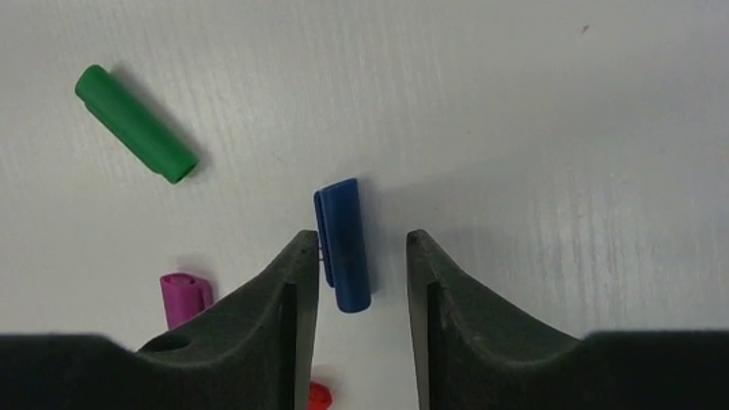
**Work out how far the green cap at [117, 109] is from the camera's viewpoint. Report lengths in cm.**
Approximately 15.9 centimetres.

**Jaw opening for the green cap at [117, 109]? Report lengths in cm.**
That'd be about 1.2 centimetres.

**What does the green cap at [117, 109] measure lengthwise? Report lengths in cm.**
It's 4.2 centimetres long.

